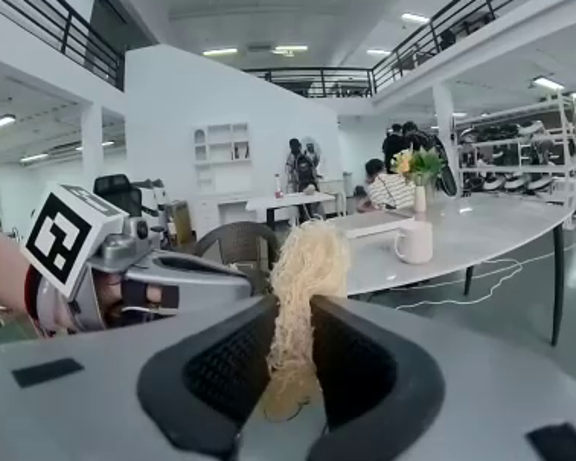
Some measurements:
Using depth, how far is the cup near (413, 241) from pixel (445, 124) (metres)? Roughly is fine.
4.02 metres

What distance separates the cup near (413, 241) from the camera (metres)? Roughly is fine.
0.51 metres

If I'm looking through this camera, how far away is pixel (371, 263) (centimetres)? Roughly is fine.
57 centimetres

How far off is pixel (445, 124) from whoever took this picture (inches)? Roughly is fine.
125 inches

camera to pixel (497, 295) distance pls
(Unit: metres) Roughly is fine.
1.27 metres

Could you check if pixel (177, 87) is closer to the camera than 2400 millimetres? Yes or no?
no

